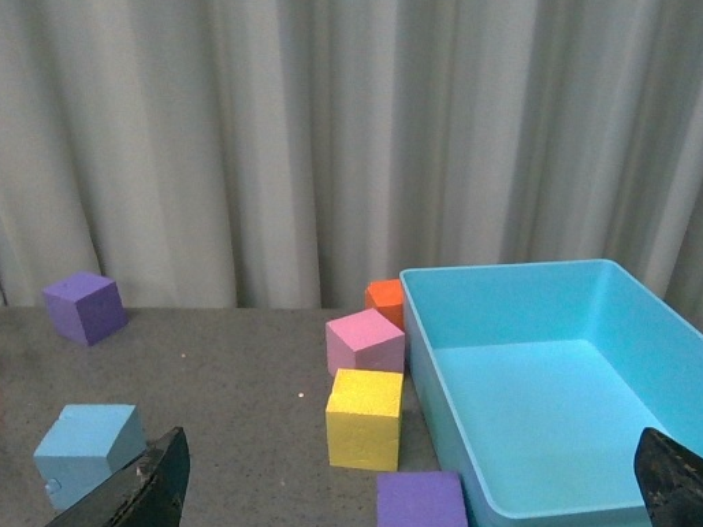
* **the yellow cube fingertip range:** 336 mm.
